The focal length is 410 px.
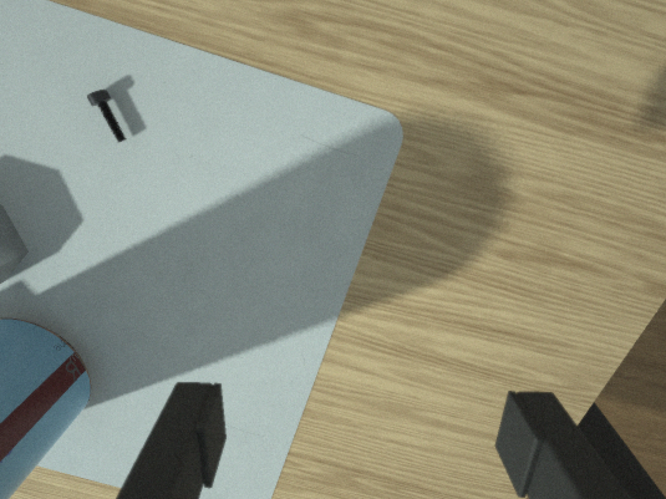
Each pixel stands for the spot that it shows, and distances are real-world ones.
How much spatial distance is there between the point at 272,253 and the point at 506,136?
0.104 meters

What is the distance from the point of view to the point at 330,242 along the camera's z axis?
0.178 meters

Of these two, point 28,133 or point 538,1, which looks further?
point 28,133

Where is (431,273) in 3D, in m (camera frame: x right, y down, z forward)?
(0.043, 0.011, 0.181)

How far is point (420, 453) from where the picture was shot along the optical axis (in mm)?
220

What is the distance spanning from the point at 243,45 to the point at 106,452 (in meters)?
0.230

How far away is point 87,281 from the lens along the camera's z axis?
7.51 inches

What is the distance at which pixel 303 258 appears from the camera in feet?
0.594

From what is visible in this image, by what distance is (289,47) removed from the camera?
15.1 centimetres

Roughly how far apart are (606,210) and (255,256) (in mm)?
144

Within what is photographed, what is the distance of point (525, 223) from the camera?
6.73 inches

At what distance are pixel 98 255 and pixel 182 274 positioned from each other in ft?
0.127

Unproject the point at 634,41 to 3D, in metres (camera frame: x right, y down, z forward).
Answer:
(0.102, -0.070, 0.146)

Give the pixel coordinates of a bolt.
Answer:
(106,111)

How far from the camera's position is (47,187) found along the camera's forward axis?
17.5 centimetres

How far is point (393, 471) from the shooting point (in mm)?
226
